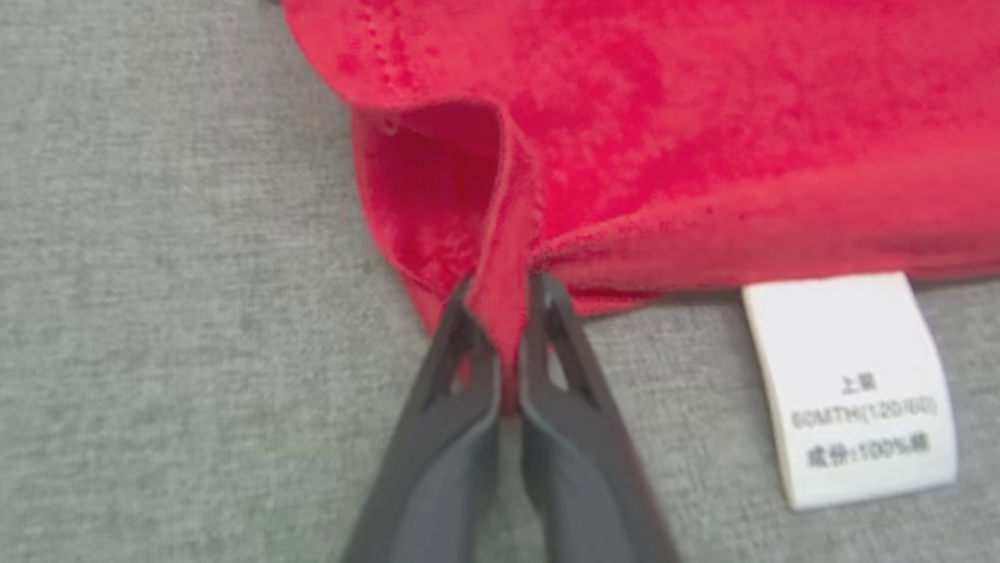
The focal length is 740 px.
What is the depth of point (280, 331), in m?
0.104
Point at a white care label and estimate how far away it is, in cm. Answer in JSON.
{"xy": [851, 390], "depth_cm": 10.3}
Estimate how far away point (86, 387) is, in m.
0.097
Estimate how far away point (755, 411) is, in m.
0.108
